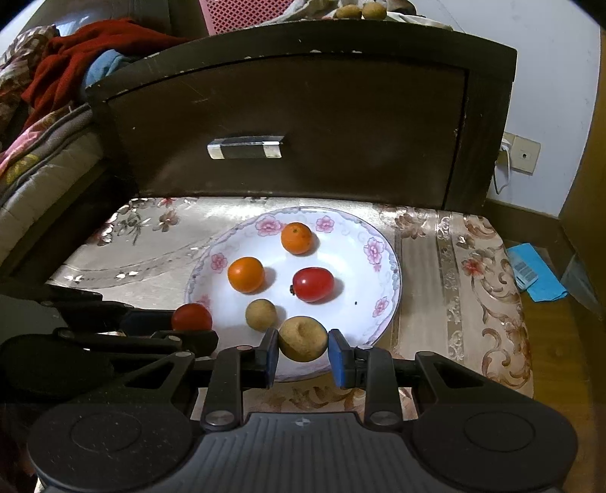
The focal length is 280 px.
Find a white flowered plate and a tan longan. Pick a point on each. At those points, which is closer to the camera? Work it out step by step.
White flowered plate: pixel (382, 257), depth ≈ 23.3 cm
Tan longan: pixel (303, 339), depth ≈ 13.6 cm
Comparison: 13.6 < 23.3
Answer: tan longan
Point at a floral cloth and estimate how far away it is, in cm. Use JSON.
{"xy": [454, 265], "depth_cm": 25.0}
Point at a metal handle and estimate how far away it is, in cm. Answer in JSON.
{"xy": [245, 147], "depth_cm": 28.0}
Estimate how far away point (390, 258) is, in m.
0.224
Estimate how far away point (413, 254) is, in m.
0.268
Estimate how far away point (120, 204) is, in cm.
40.4
